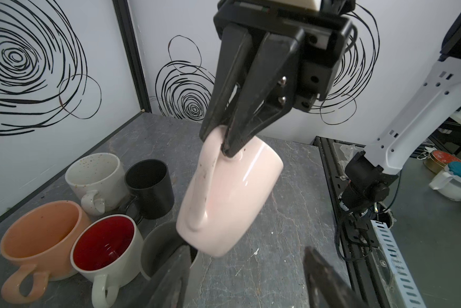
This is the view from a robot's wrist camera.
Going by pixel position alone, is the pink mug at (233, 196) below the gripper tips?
No.

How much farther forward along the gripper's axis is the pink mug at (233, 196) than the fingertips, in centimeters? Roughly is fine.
5 cm.

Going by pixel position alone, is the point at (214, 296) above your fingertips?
No.

